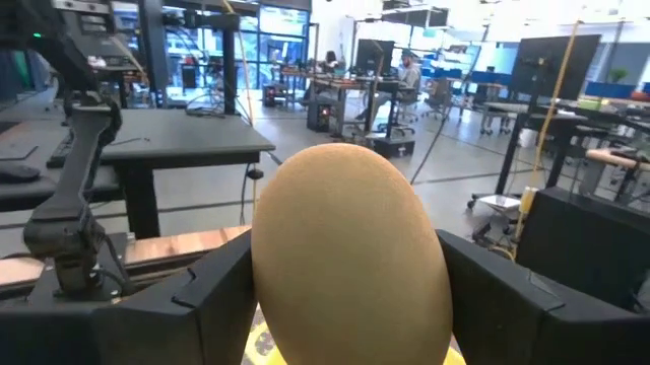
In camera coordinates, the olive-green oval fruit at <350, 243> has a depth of 3.2 inches.
